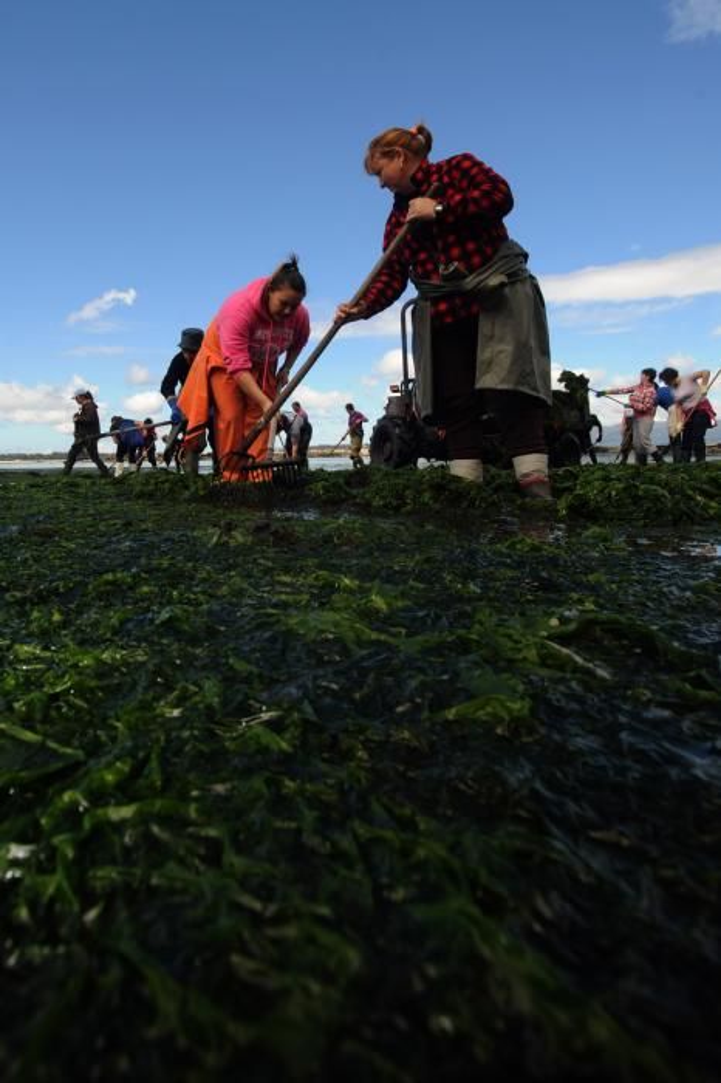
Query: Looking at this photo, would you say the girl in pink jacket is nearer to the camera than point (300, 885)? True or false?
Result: False.
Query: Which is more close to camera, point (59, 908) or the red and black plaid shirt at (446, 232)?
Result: Point (59, 908).
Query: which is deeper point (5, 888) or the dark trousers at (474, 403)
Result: The dark trousers at (474, 403).
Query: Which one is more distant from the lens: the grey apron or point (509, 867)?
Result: The grey apron.
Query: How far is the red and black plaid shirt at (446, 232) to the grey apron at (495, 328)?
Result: 0.40 m.
